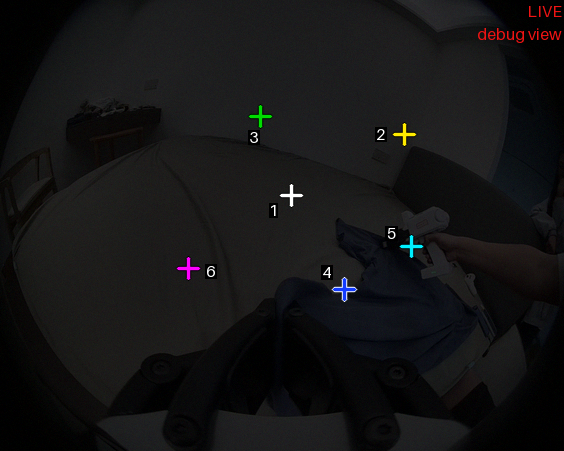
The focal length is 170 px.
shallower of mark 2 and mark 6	mark 6
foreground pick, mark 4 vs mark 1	mark 4
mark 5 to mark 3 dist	128.6 cm
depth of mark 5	55.6 cm
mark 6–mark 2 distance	174.4 cm
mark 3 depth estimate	110.5 cm
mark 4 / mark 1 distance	39.9 cm
